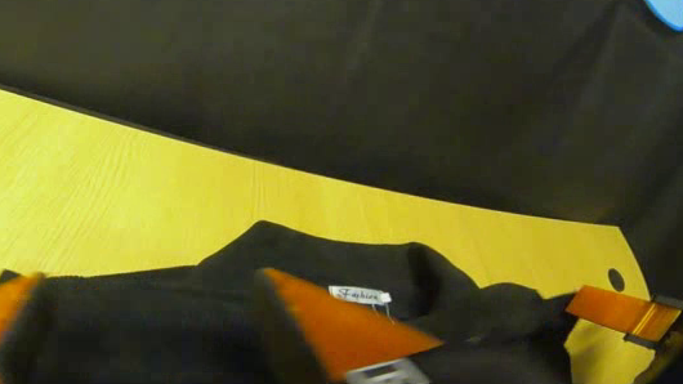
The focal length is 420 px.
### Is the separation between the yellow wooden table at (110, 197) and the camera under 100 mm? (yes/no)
No.

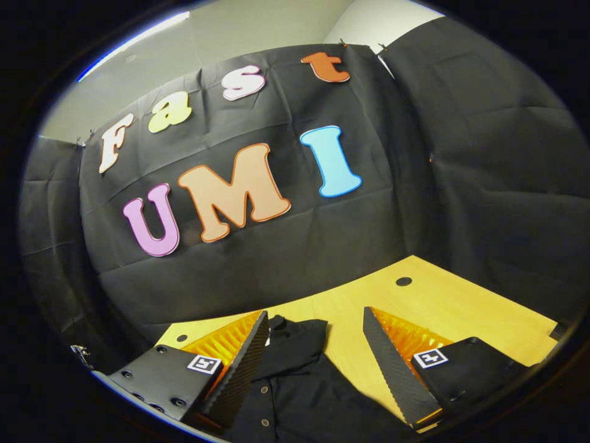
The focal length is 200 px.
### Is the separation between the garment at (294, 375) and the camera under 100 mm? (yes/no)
No.

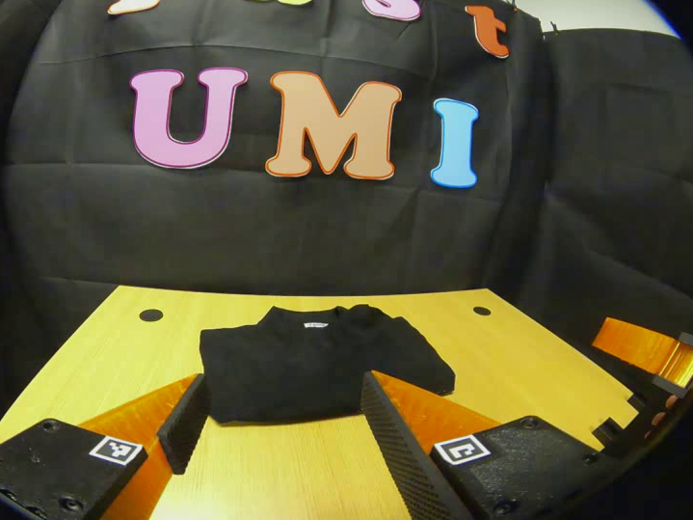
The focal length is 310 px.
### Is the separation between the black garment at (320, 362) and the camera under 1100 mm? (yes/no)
Yes.

